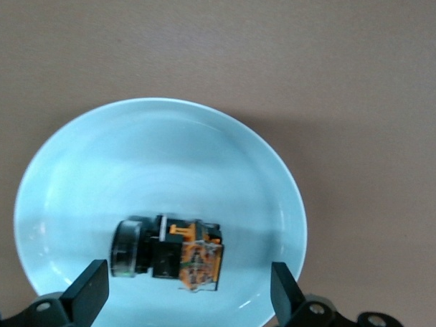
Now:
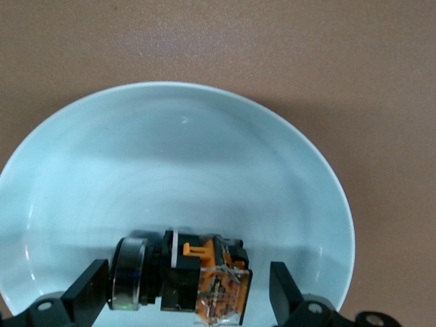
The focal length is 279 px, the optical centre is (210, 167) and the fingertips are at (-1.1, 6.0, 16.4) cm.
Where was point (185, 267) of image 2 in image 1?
[170, 241]
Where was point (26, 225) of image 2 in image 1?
[44, 211]
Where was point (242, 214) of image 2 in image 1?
[220, 203]
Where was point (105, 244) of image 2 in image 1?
[106, 226]
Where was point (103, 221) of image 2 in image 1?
[106, 208]
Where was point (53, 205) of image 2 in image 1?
[66, 195]
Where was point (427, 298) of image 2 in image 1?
[370, 272]
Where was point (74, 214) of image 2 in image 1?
[83, 202]
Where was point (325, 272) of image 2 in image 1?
[285, 250]
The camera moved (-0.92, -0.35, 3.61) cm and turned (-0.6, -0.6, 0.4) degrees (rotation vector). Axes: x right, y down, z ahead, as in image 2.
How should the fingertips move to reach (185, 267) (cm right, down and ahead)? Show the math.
Same point in image 1: (170, 241)
Lens distortion: small
Corrected for the turn = (170, 241) rotated by (0.6, 0.6, -0.4) degrees = (174, 238)
Parallax in y = 238 - 267 = -29 px
Pixels from centre = 238 - 167 = 71 px
Depth = (focal length * move down - pixels from centre * move ahead) / parallax = (279 * (-0.35) - 71 * 3.61) / (-29) = (-97.65 - 256.31) / (-29) = -353.96 / (-29) = 12.2 cm
Right of the camera = (x - centre x) * depth / focal length = (185 - 210) * 12.2 / 279 = -1.1 cm
Down from the camera = (y - centre y) * depth / focal length = (267 - 167) * 12.2 / 279 = 4.4 cm
Offset = (right, down, depth) - fingertips = (-1.1, 4.4, 12.2) - (-1.1, 6.0, 16.4) = (0.0, -1.6, -4.2) cm
Is that point where the fingertips would close? no
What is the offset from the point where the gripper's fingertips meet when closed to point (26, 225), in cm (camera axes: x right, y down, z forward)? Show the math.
Same point in image 1: (44, 211)
Lens distortion: small
Corrected for the turn = (44, 211) rotated by (0.6, 0.6, -0.4) degrees = (48, 209)
Parallax in x = 48 - 26 = 22 px
Pixels from centre = 48 - 210 = -162 px
Depth = (focal length * move right - pixels from centre * move ahead) / parallax = (279 * (-0.92) - (-162) * 3.61) / 22 = (-256.68 - (-584.82)) / 22 = 328.14 / 22 = 14.9 cm
Right of the camera = (x - centre x) * depth / focal length = (26 - 210) * 14.9 / 279 = -9.8 cm
Down from the camera = (y - centre y) * depth / focal length = (225 - 167) * 14.9 / 279 = 3.1 cm
Offset = (right, down, depth) - fingertips = (-9.8, 3.1, 14.9) - (-1.1, 6.0, 16.4) = (-8.7, -2.9, -1.5) cm
Is that point where the fingertips would close? no
